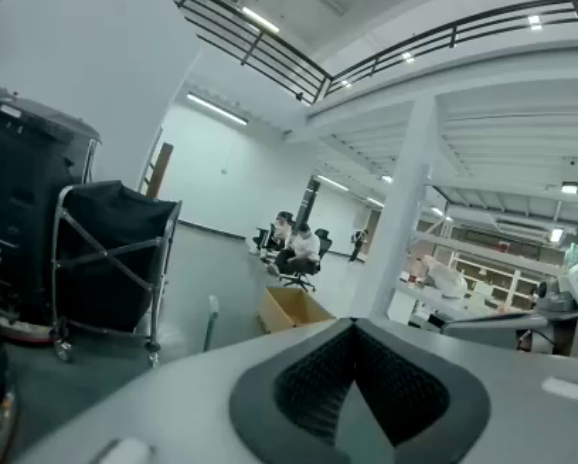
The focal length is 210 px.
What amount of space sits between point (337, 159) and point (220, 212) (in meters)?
2.85

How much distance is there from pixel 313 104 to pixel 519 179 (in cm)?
355.1

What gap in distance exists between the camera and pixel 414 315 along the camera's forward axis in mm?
1622

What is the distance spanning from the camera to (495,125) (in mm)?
1397

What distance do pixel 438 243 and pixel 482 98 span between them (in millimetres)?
1430

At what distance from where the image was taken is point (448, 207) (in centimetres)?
162.7

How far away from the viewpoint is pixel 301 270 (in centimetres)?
350.4

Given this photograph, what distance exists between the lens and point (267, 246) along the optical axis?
159.85 inches

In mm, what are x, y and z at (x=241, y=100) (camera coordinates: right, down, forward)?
(-868, -2098, 3234)

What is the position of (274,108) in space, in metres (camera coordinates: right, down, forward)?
(-0.327, -1.995, 3.276)

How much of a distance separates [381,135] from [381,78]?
4.008ft

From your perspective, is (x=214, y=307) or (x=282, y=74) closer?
(x=214, y=307)

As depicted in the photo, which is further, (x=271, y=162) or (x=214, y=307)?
(x=271, y=162)

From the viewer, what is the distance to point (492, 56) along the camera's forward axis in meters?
0.85

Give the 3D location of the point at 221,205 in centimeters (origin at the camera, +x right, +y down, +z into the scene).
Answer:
(-138.0, -53.3, 447.8)

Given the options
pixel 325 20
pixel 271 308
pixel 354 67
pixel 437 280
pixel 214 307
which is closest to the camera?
pixel 214 307

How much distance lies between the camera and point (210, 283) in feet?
7.61

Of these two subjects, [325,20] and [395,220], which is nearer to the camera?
[395,220]

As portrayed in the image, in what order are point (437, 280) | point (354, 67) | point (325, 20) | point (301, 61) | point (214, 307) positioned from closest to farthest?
1. point (214, 307)
2. point (437, 280)
3. point (354, 67)
4. point (301, 61)
5. point (325, 20)

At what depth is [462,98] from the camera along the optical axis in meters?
1.20

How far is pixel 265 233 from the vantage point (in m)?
4.12

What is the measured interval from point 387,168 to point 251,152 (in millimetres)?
2964

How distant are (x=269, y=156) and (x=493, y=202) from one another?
13.873 ft
